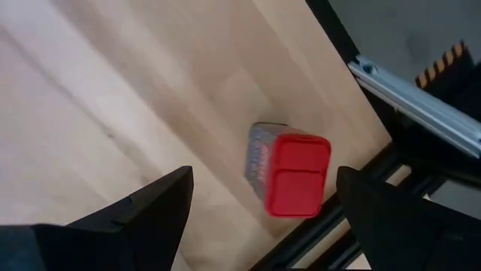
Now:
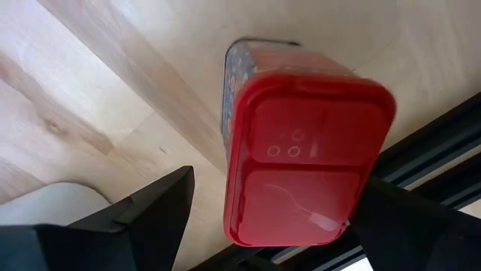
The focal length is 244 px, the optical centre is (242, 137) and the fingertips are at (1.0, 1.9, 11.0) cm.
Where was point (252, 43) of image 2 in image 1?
[263, 126]
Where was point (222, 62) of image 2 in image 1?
[245, 137]
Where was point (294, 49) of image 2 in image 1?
[286, 127]
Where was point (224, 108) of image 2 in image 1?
[247, 161]
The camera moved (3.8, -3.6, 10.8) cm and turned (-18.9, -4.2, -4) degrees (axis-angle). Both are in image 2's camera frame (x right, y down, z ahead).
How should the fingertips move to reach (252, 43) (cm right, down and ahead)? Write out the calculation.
Match in image 1: (263, 126)
Lens distortion: small
Corrected for the turn = (263, 126) rotated by (18.9, 4.2, 4) degrees = (287, 43)
Disparity in x = 287 − 252 = 35 px
Pixels from centre = 287 − 242 = 45 px
Depth = (focal length × move right − pixels from centre × move ahead) ÷ disparity = (244 × 3.8 − 45 × 10.8) ÷ 35 = (927.2 − 486) ÷ 35 = 441.2 ÷ 35 = 12.6 cm
Right of the camera = (x − centre x) × depth ÷ focal length = (252 − 242) × 12.6 ÷ 244 = 0.5 cm
Down from the camera = (y − centre y) × depth ÷ focal length = (43 − 137) × 12.6 ÷ 244 = -4.9 cm
Offset = (right, down, depth) − fingertips = (0.5, -4.9, 12.6) − (1.0, 1.9, 11.0) = (-0.5, -6.8, 1.6) cm
Between the fingers? no
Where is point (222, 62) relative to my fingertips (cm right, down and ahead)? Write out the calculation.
Match in image 1: (245, 137)
Lens distortion: small
Corrected for the turn = (245, 137) rotated by (18.9, 4.2, 4) degrees = (267, 54)
Disparity in x = 267 − 222 = 45 px
Pixels from centre = 267 − 242 = 25 px
Depth = (focal length × move right − pixels from centre × move ahead) ÷ disparity = (244 × 3.8 − 25 × 10.8) ÷ 45 = (927.2 − 270) ÷ 45 = 657.2 ÷ 45 = 14.6 cm
Right of the camera = (x − centre x) × depth ÷ focal length = (222 − 242) × 14.6 ÷ 244 = -1.2 cm
Down from the camera = (y − centre y) × depth ÷ focal length = (62 − 137) × 14.6 ÷ 244 = -4.5 cm
Offset = (right, down, depth) − fingertips = (-1.2, -4.5, 14.6) − (1.0, 1.9, 11.0) = (-2.2, -6.4, 3.6) cm
Between the fingers? no
